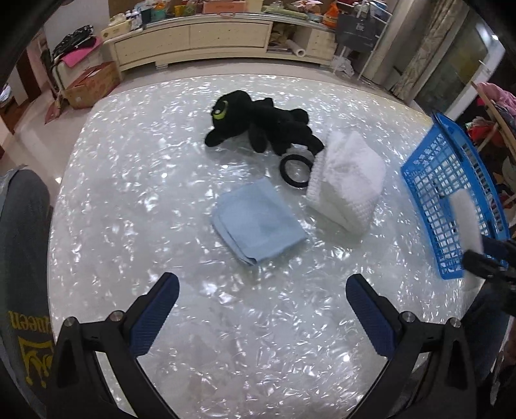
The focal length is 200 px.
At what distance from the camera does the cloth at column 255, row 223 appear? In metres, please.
around 0.200 m
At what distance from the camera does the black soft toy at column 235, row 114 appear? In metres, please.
around 0.199 m
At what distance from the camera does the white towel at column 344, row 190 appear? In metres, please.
around 0.189 m
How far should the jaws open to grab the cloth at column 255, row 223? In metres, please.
around 0.076 m
